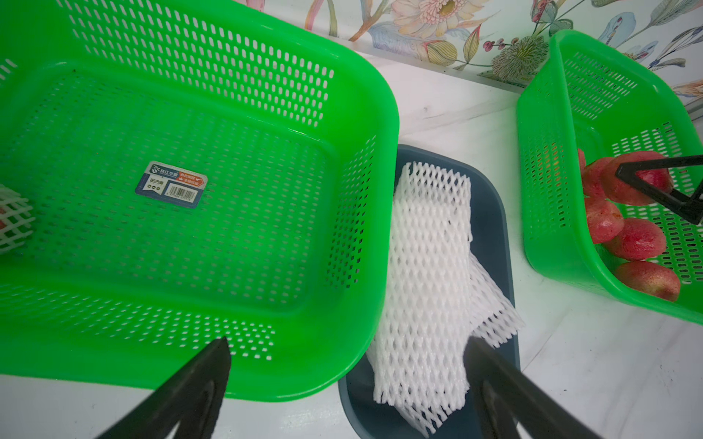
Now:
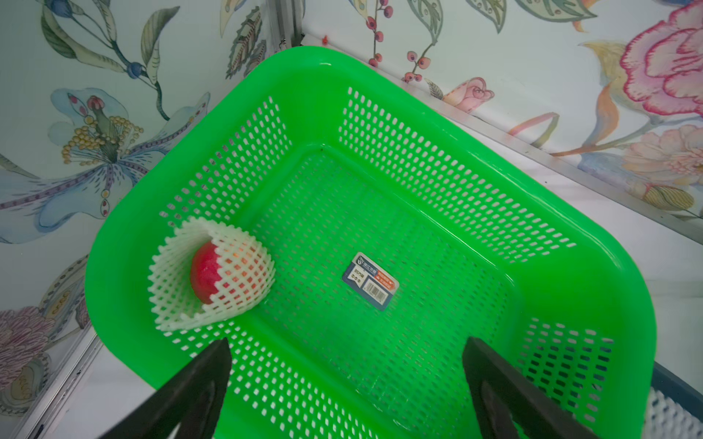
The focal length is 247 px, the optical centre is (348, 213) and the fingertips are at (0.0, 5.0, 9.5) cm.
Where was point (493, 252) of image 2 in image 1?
[298, 121]
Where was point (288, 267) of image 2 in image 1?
[56, 202]
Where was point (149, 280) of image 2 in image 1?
out of view
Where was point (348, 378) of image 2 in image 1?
[178, 284]
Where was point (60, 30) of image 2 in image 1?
out of view
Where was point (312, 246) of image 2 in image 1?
[88, 172]
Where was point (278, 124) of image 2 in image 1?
out of view
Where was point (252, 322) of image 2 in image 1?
[19, 274]
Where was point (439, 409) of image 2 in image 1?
[281, 273]
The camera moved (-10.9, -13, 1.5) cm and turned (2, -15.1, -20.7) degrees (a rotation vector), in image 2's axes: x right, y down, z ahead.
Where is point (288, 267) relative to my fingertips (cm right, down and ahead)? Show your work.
Same point in image 1: (56, 202)
Lens distortion: small
Corrected for the turn = (56, 202) rotated by (-2, 15.1, 20.7) degrees = (192, 141)
Disparity in y = 141 − 267 = -126 px
Pixels from centre = 141 − 213 = -72 px
Depth = (focal length × move down − pixels from centre × move ahead) / disparity = (247 × (-13) − (-72) × 1.5) / (-126) = (-3211 − (-108)) / (-126) = -3103 / (-126) = 24.6 cm
Right of the camera ≈ -6.0 cm
Down from the camera ≈ 5.1 cm
Offset = (right, down, depth) − fingertips = (-6.0, 5.1, 24.6) − (0.0, 5.0, 9.5) = (-6.0, 0.1, 15.1) cm
Would the fingertips close on that exact spot? no
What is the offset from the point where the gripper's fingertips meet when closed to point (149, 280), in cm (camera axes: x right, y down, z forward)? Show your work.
Same point in image 1: out of view, so can't triangulate
Estimated depth ≈ 16.3 cm
Right of the camera ≈ -13.2 cm
Down from the camera ≈ 4.1 cm
Offset = (right, down, depth) − fingertips = (-13.2, 4.1, 16.3) − (0.0, 5.0, 9.5) = (-13.2, -0.9, 6.8) cm
Would the fingertips close on that exact spot? no
